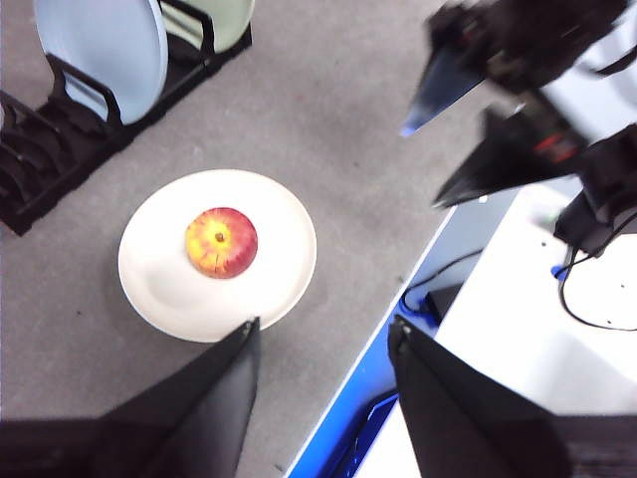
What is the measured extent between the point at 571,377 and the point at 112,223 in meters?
0.505

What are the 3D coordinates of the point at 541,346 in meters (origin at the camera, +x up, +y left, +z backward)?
(-0.106, -0.216, -0.455)

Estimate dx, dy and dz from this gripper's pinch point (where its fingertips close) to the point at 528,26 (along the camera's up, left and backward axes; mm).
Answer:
(156, -122, -142)

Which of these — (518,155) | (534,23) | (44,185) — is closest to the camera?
(534,23)

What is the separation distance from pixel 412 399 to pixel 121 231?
467 millimetres

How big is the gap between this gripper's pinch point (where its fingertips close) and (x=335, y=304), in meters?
0.341

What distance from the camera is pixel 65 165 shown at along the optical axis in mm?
512

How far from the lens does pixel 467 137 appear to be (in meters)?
0.590

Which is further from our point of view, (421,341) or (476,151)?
(476,151)

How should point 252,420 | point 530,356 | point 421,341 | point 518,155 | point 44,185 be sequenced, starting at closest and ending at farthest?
point 421,341
point 518,155
point 252,420
point 530,356
point 44,185

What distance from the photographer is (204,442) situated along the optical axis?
0.087 metres

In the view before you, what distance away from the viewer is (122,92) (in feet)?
1.765

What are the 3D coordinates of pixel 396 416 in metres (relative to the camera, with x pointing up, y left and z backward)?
(-0.163, -0.065, -0.419)

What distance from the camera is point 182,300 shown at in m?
0.462

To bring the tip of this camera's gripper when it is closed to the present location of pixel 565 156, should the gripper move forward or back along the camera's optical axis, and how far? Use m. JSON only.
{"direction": "forward", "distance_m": 0.155}

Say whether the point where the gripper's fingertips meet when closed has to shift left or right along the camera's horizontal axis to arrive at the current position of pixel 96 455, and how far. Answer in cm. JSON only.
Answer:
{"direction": "left", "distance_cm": 2.7}

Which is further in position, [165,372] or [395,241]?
[395,241]

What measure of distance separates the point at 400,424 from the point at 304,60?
1.620 feet

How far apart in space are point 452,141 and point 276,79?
25.4cm

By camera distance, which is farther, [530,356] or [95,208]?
[95,208]

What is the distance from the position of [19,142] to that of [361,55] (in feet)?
1.486

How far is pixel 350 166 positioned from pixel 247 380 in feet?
1.530

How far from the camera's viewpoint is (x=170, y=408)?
0.081 m

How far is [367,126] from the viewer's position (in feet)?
1.941

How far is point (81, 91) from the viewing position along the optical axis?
1.795 ft

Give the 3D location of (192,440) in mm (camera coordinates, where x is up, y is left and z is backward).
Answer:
(-36, 24, -82)

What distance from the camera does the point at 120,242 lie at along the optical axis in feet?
1.627
